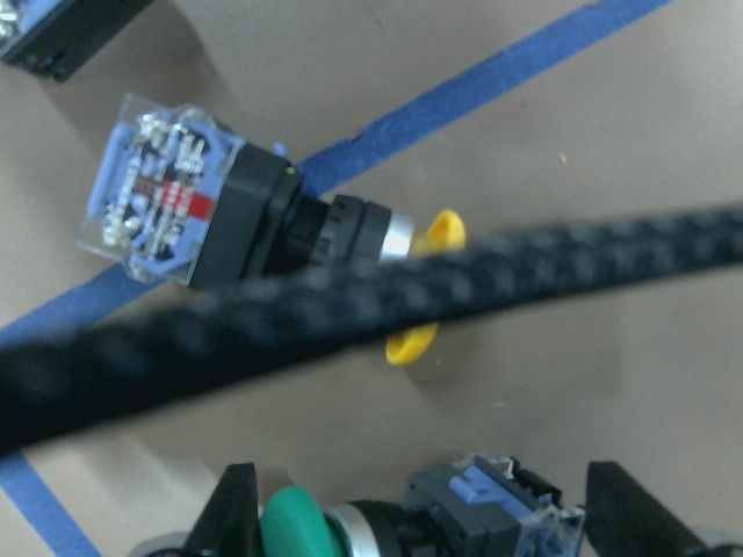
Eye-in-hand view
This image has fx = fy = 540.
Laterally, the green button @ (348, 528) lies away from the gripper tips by 1.8 centimetres left.
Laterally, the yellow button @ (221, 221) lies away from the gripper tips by 4.3 centimetres left.
